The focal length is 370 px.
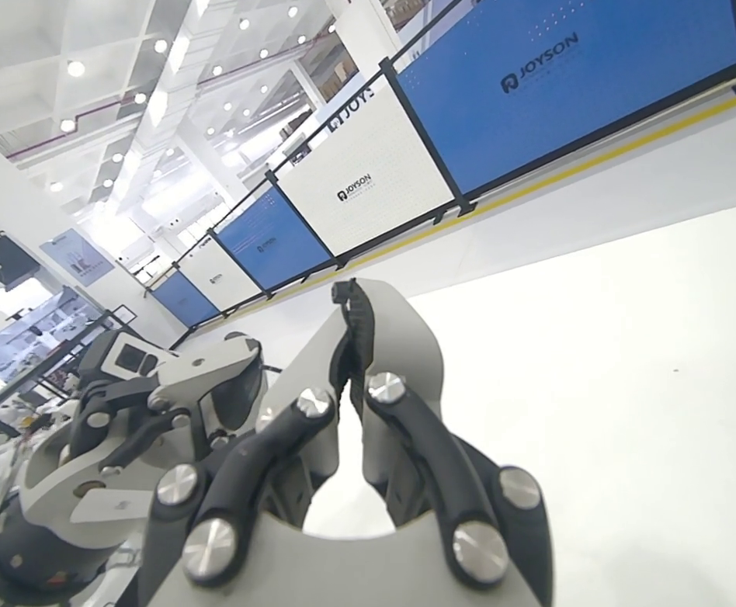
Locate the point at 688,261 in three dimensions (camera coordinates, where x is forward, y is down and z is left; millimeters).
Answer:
(369, -42, -328)

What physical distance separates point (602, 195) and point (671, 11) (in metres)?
0.811

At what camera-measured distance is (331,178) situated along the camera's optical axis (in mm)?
2784

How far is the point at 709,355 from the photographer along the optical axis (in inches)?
11.50

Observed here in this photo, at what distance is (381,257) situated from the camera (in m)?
2.807

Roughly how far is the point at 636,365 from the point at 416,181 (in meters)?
2.430

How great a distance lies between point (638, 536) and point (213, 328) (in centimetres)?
481.5

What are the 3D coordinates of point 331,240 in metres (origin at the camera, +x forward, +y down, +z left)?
(3.201, -0.572, 0.314)

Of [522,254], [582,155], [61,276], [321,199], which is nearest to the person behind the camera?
[522,254]

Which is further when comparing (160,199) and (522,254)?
(160,199)

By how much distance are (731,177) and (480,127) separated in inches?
48.58

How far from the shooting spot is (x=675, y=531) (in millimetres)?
224

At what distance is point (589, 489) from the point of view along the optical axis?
0.885ft

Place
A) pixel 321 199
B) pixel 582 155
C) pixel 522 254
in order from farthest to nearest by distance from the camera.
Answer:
1. pixel 321 199
2. pixel 582 155
3. pixel 522 254

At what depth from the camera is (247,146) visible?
6.448 metres

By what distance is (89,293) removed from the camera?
451.6 cm

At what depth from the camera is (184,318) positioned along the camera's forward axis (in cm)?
503.3

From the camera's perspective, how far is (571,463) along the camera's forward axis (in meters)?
0.292

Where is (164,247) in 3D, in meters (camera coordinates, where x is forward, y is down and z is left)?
(6.011, -0.988, 3.559)

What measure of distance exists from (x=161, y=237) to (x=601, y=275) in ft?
22.582

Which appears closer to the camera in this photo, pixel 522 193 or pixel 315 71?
pixel 522 193

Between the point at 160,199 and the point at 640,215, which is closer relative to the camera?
the point at 640,215

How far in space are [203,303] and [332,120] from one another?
309.7 centimetres
